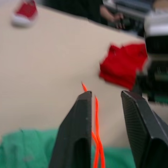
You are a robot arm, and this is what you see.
(1) what depth is the drawstring at (x=97, y=147) at
Give it in centimeters.
Solution: 22.8 cm
(2) Of the spot at pixel (x=27, y=26) and the spot at pixel (x=149, y=27), is the latter farther from the camera?
Solution: Nope
(3) Depth of the spot at pixel (x=120, y=81) minus depth of the spot at pixel (x=155, y=39)? Give it in centimeters.
Solution: 22.2 cm
